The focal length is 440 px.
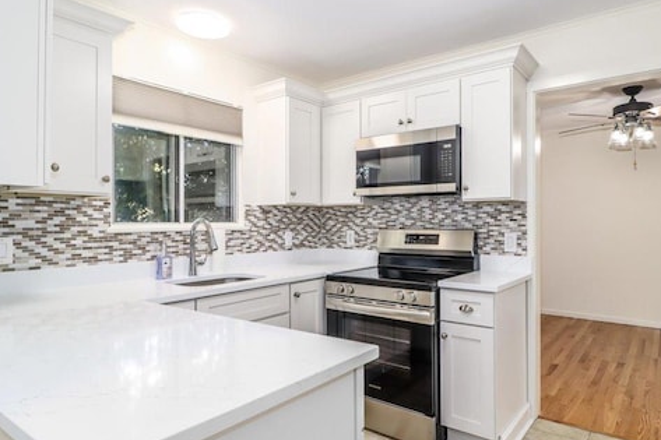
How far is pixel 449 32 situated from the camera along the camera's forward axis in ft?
8.88

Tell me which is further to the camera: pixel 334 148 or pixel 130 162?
pixel 334 148

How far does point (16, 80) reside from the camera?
5.47 ft

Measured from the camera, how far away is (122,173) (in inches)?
105

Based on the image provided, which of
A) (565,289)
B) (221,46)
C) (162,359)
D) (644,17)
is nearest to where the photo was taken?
(162,359)

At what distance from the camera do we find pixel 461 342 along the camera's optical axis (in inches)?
88.9

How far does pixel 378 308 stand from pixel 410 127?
1.20 m

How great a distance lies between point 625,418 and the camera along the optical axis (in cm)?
253

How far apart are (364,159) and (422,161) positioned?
0.46 metres

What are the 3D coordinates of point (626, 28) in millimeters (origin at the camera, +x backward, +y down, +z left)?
(-2353, -1076, -1668)

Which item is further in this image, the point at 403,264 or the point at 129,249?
the point at 403,264

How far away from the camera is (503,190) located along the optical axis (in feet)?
8.13

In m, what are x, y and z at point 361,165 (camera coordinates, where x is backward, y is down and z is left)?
(-3.06, -0.38, -0.22)

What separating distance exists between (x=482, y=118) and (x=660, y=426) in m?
2.10

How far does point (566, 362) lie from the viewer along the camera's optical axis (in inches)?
141

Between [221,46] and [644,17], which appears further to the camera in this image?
[221,46]

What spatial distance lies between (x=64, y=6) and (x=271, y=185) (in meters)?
1.54

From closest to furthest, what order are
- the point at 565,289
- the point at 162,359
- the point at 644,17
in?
1. the point at 162,359
2. the point at 644,17
3. the point at 565,289

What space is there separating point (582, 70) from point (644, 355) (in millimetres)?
2726

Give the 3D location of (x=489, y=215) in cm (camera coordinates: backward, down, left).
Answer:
(-282, -3, -105)

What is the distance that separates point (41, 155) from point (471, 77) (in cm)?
218

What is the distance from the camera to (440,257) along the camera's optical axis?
294cm

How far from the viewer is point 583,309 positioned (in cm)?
503
